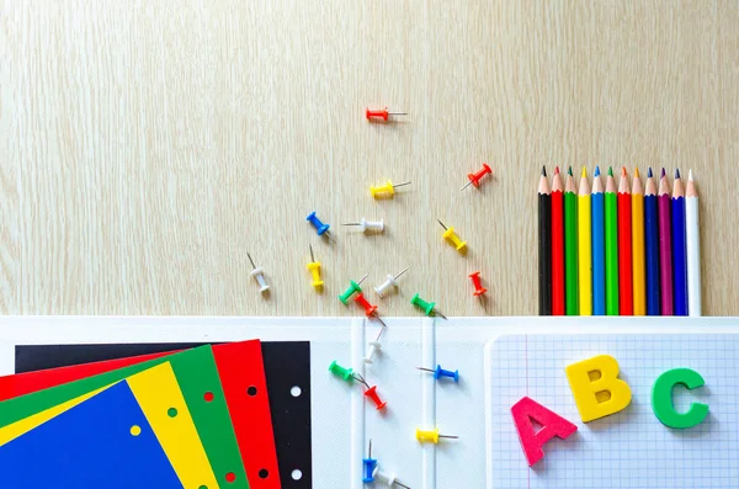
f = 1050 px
What distance is the purple pencil at (665, 245) from the camera at?
58.8 cm.
I'm wondering how far the red pencil at (557, 245) is from the green pencil at (611, 246).
3.1 cm.
What depth does the camera see the black pencil at (545, 245) at?
58.4 cm.
Estimate, in the real 3D scene, the distance from the colored pencil at (584, 246) to the blue pencil at (597, 246).
0.8 cm.
